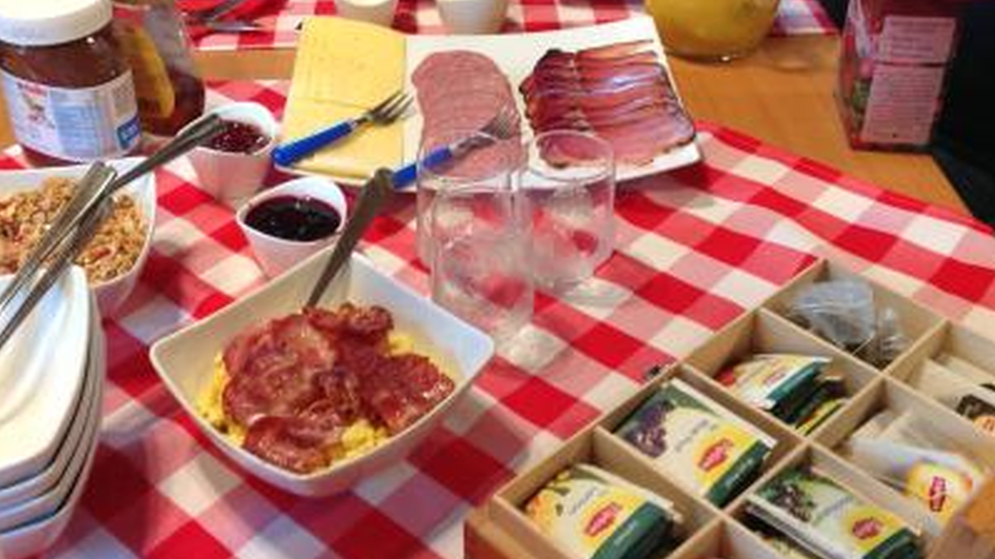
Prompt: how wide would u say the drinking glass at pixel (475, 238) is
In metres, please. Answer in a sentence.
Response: The width across the drinking glass at pixel (475, 238) works out to 0.069 m.

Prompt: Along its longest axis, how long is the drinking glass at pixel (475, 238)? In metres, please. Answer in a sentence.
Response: From one end to the other, the drinking glass at pixel (475, 238) is roughly 0.146 m.

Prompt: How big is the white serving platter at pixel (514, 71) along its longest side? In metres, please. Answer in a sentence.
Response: Based on the photo, the length of the white serving platter at pixel (514, 71) is estimated at 0.307 m.

